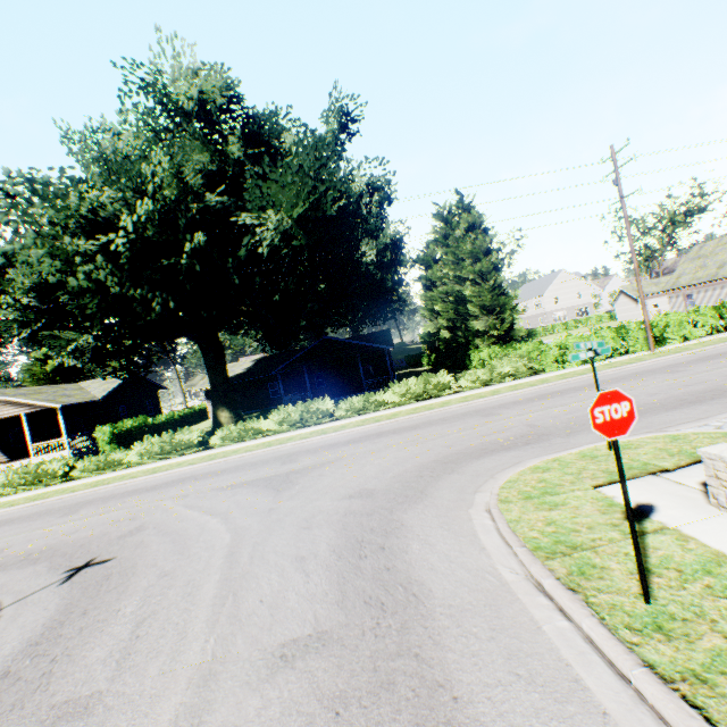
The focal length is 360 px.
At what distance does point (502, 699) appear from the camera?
331 cm

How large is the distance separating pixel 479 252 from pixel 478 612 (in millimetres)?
32086

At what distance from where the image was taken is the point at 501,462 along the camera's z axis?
8984 mm

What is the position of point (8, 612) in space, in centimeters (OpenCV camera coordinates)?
(-664, 466, 680)

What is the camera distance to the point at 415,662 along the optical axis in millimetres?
3881

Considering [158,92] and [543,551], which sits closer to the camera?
[543,551]

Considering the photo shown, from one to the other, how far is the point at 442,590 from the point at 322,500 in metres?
4.65

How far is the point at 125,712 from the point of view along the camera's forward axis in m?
4.03

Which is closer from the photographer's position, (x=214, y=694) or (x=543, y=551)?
(x=214, y=694)

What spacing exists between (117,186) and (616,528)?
74.3 feet

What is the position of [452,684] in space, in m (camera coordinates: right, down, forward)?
(0.87, 3.13, 3.55)

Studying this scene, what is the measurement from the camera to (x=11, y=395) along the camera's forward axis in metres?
26.8

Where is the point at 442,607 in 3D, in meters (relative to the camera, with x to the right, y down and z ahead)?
(1.00, 3.09, 4.61)

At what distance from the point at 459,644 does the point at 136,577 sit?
6391 mm

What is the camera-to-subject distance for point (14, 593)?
7.56m

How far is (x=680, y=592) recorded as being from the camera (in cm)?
392

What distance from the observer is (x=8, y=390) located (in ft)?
93.2

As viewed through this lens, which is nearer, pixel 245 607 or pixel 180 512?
pixel 245 607

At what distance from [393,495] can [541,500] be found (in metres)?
3.16

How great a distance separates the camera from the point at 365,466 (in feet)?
36.4

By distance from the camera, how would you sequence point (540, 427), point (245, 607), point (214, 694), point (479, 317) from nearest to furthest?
1. point (214, 694)
2. point (245, 607)
3. point (540, 427)
4. point (479, 317)

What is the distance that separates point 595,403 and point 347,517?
5639 mm

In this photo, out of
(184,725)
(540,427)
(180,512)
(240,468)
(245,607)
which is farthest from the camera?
(240,468)
